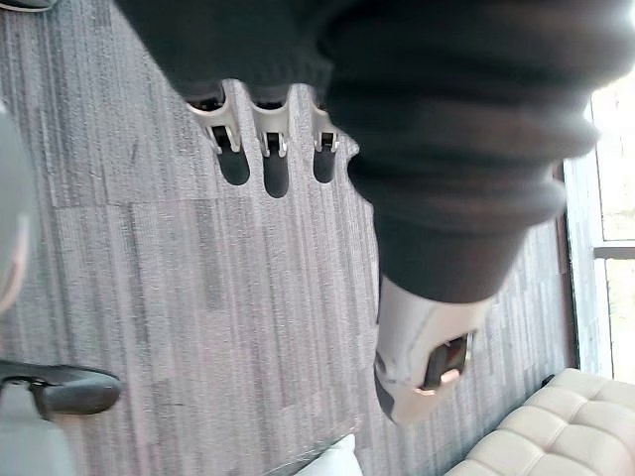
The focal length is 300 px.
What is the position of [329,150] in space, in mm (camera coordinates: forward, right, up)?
(153, 3, 49)

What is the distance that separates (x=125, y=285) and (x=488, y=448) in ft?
3.701

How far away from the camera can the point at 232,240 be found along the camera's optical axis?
60.7 centimetres

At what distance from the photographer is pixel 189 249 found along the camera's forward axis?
565 millimetres

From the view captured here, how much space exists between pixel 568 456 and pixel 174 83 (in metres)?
1.282

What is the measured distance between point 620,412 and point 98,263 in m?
1.577

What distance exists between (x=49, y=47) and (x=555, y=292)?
1.775 meters

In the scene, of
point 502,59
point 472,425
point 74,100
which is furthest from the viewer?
point 472,425

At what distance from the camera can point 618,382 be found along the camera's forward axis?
116.4cm

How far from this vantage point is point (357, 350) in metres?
0.779

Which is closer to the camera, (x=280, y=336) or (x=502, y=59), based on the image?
(x=502, y=59)

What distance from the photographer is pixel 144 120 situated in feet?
1.702

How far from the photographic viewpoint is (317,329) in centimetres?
71.4

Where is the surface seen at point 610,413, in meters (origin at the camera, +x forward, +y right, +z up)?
(1.014, 0.987, -0.574)

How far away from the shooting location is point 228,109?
4.72 inches

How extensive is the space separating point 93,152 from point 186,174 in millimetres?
138

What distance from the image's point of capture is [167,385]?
0.547 meters

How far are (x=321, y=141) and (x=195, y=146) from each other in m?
0.501

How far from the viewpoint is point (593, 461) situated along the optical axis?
838 mm

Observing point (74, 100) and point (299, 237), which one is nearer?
point (74, 100)

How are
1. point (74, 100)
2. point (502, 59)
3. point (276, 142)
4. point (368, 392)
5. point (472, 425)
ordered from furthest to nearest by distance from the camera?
point (472, 425) > point (368, 392) > point (74, 100) > point (276, 142) > point (502, 59)

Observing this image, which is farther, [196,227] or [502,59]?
[196,227]

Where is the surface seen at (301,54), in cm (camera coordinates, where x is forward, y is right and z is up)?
(6.7, -0.5, 4.3)
